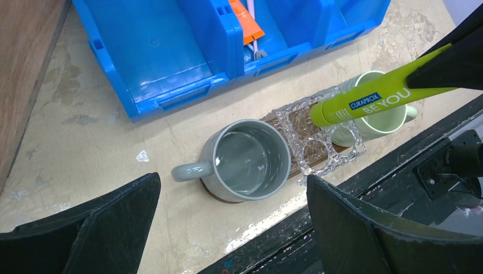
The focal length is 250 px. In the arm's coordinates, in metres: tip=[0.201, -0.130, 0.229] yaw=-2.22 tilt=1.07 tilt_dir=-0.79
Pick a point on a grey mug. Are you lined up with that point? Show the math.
Grey mug: at (242, 168)
Where the gripper would land if lowered vertically: (199, 186)
Gap right in the picture ~ 0.055 m
Gap up in the picture ~ 0.025 m
Picture right, in the arm's axes = (cos(yaw), sin(yaw)) = (cos(-2.22), sin(-2.22)) = (-0.605, -0.797)
Picture up, in the arm's axes = (-sin(yaw), cos(yaw)) = (0.797, -0.605)
Move = gap right * picture right + gap up * picture up = 0.055 * (-0.605, -0.797) + 0.025 * (0.797, -0.605) = (-0.013, -0.059) m
Goal = tip + move = (0.201, -0.130) + (-0.013, -0.059) = (0.188, -0.189) m
Distance to move = sqrt((-0.013)**2 + (-0.059)**2) = 0.060 m
Lined up (within 0.02 m)? 0.060 >= 0.02, so no
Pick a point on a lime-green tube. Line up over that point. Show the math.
Lime-green tube: at (383, 93)
Where the gripper would land if lowered vertically: (199, 186)
Gap right in the picture ~ 0.127 m
Gap up in the picture ~ 0.071 m
Picture right, in the arm's axes = (cos(yaw), sin(yaw)) = (cos(-2.22), sin(-2.22)) = (-0.605, -0.797)
Picture up, in the arm's axes = (-sin(yaw), cos(yaw)) = (0.797, -0.605)
Move = gap right * picture right + gap up * picture up = 0.127 * (-0.605, -0.797) + 0.071 * (0.797, -0.605) = (-0.020, -0.144) m
Goal = tip + move = (0.201, -0.130) + (-0.020, -0.144) = (0.181, -0.274) m
Distance to move = sqrt((-0.020)**2 + (-0.144)**2) = 0.145 m
Lined up before moving (within 0.02 m)? 0.145 >= 0.02, so no
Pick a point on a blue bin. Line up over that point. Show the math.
Blue bin: at (171, 53)
Where the gripper would land if lowered vertically: (199, 186)
Gap right in the picture ~ -0.054 m
Gap up in the picture ~ 0.200 m
Picture right, in the arm's axes = (cos(yaw), sin(yaw)) = (cos(-2.22), sin(-2.22)) = (-0.605, -0.797)
Picture up, in the arm's axes = (-sin(yaw), cos(yaw)) = (0.797, -0.605)
Move = gap right * picture right + gap up * picture up = -0.054 * (-0.605, -0.797) + 0.200 * (0.797, -0.605) = (0.192, -0.078) m
Goal = tip + move = (0.201, -0.130) + (0.192, -0.078) = (0.393, -0.208) m
Distance to move = sqrt(0.192**2 + (-0.078)**2) = 0.207 m
Lined up before moving (within 0.02 m)? 0.207 >= 0.02, so no
